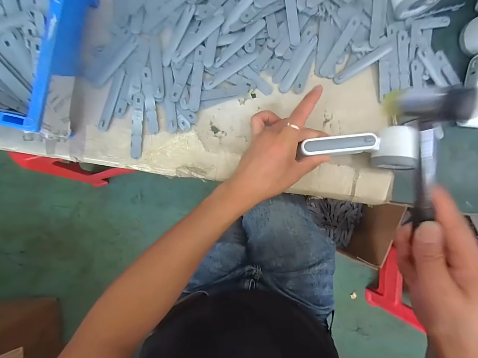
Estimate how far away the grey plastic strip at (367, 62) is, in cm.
35.5
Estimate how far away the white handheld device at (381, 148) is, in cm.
33.4
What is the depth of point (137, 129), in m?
0.33
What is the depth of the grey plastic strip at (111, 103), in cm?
33.2
